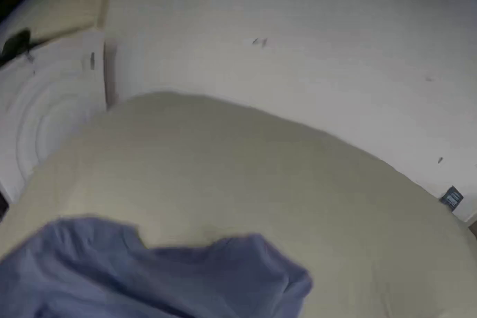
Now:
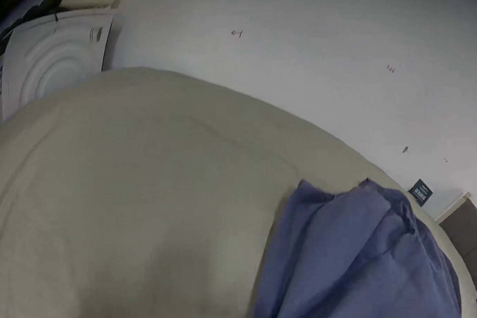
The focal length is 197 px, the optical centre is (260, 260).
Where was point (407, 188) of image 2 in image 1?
[439, 196]
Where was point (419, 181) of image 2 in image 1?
[452, 187]
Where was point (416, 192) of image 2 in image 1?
[448, 199]
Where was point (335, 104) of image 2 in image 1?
[369, 122]
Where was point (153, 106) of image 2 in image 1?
[203, 193]
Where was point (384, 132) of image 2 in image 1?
[417, 146]
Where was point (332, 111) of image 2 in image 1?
[365, 129]
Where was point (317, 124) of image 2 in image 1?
[350, 144]
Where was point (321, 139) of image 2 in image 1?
[364, 176]
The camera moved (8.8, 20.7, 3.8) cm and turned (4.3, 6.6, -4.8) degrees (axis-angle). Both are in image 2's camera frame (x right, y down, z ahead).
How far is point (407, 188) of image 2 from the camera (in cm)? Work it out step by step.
Same point in image 1: (439, 196)
Lens distortion: too large to triangulate
Estimated depth ≈ 92.3 cm
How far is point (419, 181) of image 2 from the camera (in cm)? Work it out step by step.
Same point in image 1: (452, 187)
Lens distortion: too large to triangulate
Estimated depth ≈ 86.5 cm
